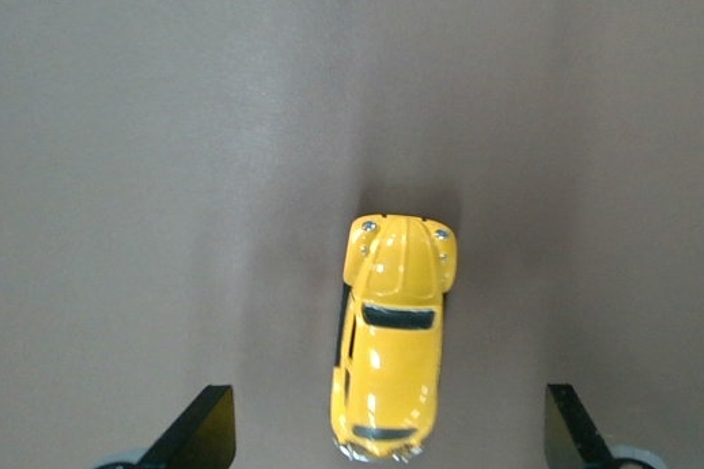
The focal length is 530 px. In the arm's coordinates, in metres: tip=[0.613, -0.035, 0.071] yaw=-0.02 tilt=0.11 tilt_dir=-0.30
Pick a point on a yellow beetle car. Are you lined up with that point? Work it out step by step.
Yellow beetle car: at (400, 260)
Where the gripper would land: (385, 336)
Offset right in the image ≈ 0.006 m
Offset up in the image ≈ 0.028 m
Image right, in the arm's axes = (cos(yaw), sin(yaw)) = (cos(-0.02), sin(-0.02)) = (1.000, -0.020)
Image up, in the arm's axes = (-sin(yaw), cos(yaw)) = (0.020, 1.000)
Move = offset right × image right + offset up × image up = 0.006 × (1.000, -0.020) + 0.028 × (0.020, 1.000) = (0.007, 0.028) m
New position = tip + move = (0.613, -0.035) + (0.007, 0.028) = (0.620, -0.007) m
Length of the move = √(0.007² + 0.028²) = 0.029 m
Lined up (within 0.02 m)? 0.029 ≥ 0.02, so no
